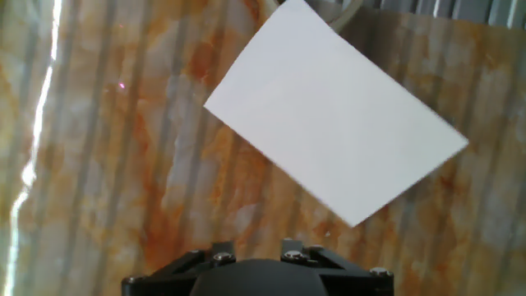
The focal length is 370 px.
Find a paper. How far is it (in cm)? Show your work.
Location: (306, 99)
Edges: (246, 47), (410, 186)
Apparent size = √((410 - 246)² + (186 - 47)²) = 215 px
True size ≈ 20.5 cm
Distance from the camera = focal length · true size / apparent size = 370 · 20.5 / 215 = 35.3 cm
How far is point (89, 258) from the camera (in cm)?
41.7
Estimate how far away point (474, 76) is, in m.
0.397
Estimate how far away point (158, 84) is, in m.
0.403
